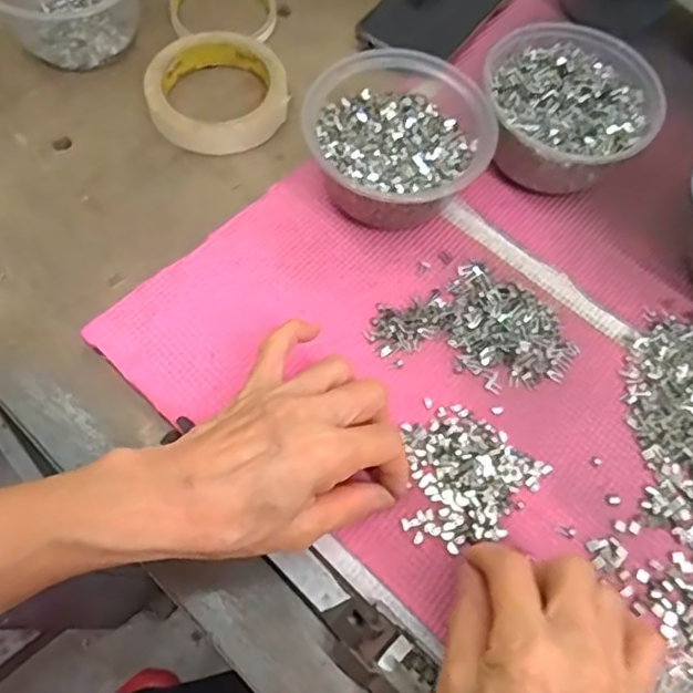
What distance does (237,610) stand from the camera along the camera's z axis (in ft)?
1.131

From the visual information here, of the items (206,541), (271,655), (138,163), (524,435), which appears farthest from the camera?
(138,163)

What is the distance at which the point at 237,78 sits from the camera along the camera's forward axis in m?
0.501

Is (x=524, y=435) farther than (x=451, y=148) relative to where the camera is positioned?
No

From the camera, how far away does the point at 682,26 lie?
20.52 inches

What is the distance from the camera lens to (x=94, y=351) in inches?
15.42

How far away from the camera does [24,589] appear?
0.947ft

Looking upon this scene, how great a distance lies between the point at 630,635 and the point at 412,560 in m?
0.107

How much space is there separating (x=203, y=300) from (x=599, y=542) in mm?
264

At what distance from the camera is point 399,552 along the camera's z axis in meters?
0.349

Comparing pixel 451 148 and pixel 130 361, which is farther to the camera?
pixel 451 148

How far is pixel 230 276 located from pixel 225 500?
17.1 centimetres

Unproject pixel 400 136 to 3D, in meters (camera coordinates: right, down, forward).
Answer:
(0.035, -0.138, 0.437)

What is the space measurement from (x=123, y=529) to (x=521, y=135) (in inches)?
12.48

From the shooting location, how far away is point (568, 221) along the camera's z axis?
0.451 meters

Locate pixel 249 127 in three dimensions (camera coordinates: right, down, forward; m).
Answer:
(-0.068, -0.153, 0.465)

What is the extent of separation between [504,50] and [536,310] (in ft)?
0.583

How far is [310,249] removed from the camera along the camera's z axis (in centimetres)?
42.7

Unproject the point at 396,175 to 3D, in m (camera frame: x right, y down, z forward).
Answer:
(0.031, -0.104, 0.404)

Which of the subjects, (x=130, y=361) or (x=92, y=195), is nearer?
(x=130, y=361)

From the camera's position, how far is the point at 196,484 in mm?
288

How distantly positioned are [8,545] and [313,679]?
15.9 cm

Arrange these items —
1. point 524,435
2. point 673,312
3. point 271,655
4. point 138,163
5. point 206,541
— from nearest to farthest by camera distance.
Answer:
point 206,541
point 271,655
point 524,435
point 673,312
point 138,163
